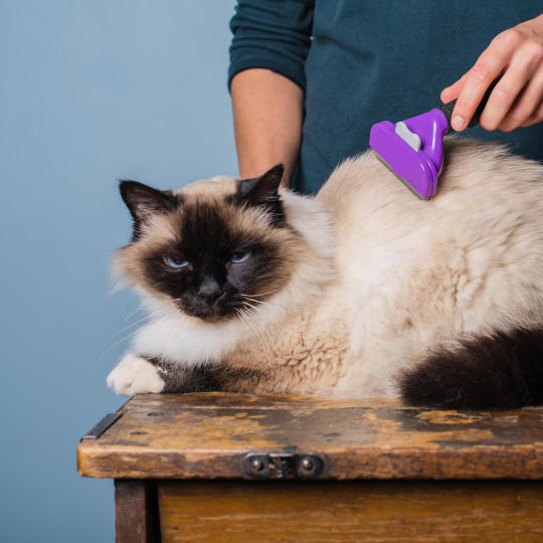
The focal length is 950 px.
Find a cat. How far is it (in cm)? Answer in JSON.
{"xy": [392, 288], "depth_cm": 65.5}
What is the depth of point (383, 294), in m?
0.658
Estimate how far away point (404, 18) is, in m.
0.829
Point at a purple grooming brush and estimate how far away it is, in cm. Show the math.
Location: (418, 146)
Edge pixels: (390, 169), (497, 79)
Apparent size = √((497 − 390)² + (169 − 79)²) = 140 px
Actual size ≈ 9.7 cm
Distance from the camera = focal length × actual size ÷ apparent size = 950 × 9.7 ÷ 140 = 65.8 cm
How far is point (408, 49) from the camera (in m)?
0.829
